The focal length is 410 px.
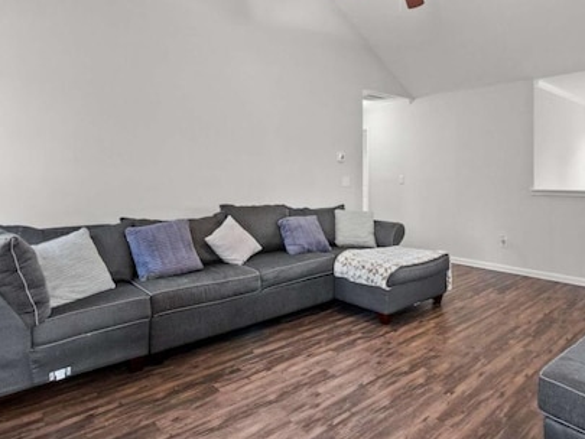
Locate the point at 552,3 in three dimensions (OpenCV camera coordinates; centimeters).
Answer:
(252, -208, 351)

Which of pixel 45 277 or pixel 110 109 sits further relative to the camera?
pixel 110 109

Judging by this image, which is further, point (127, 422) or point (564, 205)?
point (564, 205)

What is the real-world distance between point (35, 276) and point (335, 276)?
2230 mm

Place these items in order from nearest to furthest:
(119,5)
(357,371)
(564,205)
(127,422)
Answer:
(127,422), (357,371), (119,5), (564,205)

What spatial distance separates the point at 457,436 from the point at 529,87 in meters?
4.30

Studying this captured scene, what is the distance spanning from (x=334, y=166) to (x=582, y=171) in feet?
14.1

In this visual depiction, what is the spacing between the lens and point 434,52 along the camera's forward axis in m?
4.85

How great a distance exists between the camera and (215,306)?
298 centimetres

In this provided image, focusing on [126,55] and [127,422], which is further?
[126,55]

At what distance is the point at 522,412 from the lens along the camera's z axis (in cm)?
213

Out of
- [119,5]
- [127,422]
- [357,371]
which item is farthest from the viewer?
[119,5]

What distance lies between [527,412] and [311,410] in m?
1.12

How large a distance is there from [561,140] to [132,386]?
19.5ft

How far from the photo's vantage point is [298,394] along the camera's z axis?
7.85 ft

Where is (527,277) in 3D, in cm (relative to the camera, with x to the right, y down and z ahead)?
(281, 68, 471)

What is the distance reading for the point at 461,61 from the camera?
4.78m

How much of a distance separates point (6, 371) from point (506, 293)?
160 inches

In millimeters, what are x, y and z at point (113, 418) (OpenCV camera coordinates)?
(-889, 984, 2259)

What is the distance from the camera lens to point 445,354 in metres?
2.80

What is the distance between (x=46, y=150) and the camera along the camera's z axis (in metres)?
3.15

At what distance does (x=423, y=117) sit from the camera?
19.0ft

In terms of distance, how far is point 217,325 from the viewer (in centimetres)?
301
